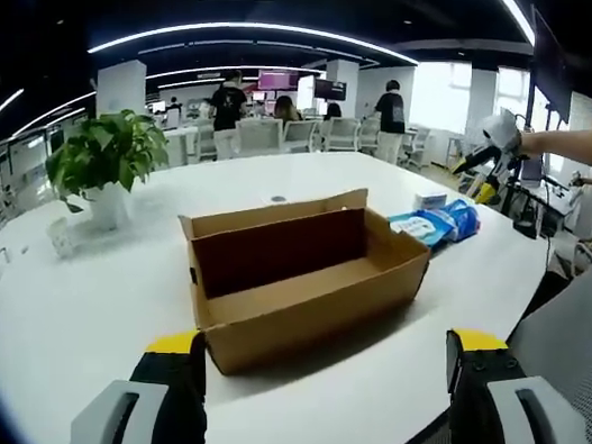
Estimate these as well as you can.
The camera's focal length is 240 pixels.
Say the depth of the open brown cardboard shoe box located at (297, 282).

Roughly 35.5 cm.

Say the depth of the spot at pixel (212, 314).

Roughly 29.4 cm.

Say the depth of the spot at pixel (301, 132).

Roughly 265.3 cm.

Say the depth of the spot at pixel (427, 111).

Roughly 458.7 cm.

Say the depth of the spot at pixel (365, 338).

Roughly 26.0 cm.

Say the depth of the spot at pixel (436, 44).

Roughly 313.4 cm.

